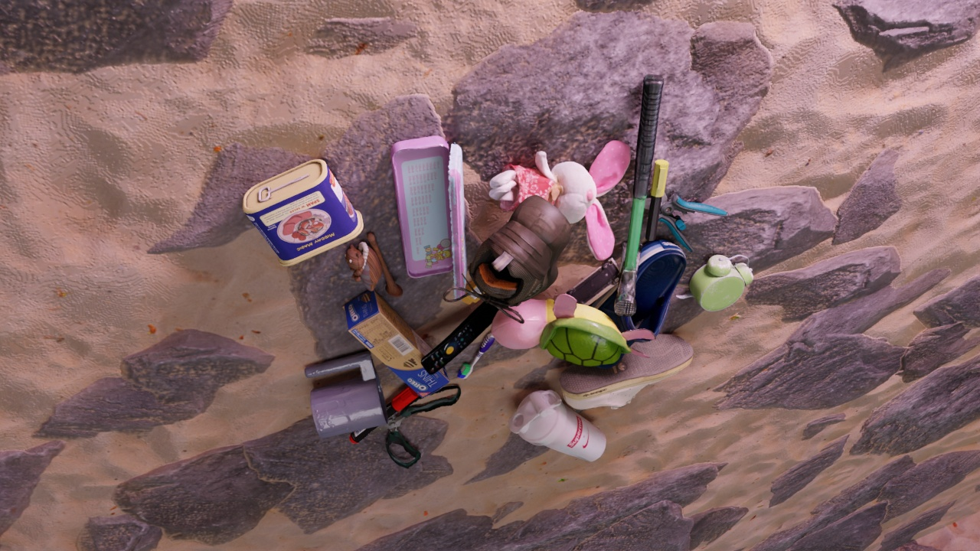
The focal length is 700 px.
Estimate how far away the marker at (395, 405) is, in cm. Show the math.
Opposite edges: (349, 438), (414, 391)
Real size parallel to the image plane ≈ 13.4 cm
Size in pixels = √((414 − 349)² + (438 − 391)²) = 80 px
Depth = focal length × real size / size in pixels = 700 × 13.4 / 80 = 117.2 cm
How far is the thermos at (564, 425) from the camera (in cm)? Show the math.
Opposite edges: (519, 404), (603, 453)
Real size parallel to the image plane ≈ 17.8 cm
Size in pixels = √((603 − 519)² + (453 − 404)²) = 97 px
Depth = focal length × real size / size in pixels = 700 × 17.8 / 97 = 128.5 cm
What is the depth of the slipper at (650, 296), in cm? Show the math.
Opposite edges: (660, 240), (623, 331)
Real size parallel to the image plane ≈ 15.6 cm
Size in pixels = √((660 − 623)² + (331 − 240)²) = 98 px
Depth = focal length × real size / size in pixels = 700 × 15.6 / 98 = 111.4 cm
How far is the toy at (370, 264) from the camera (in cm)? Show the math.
Opposite edges: (366, 233), (399, 296)
Real size parallel to the image plane ≈ 9.7 cm
Size in pixels = √((399 − 366)² + (296 − 233)²) = 71 px
Depth = focal length × real size / size in pixels = 700 × 9.7 / 71 = 95.6 cm
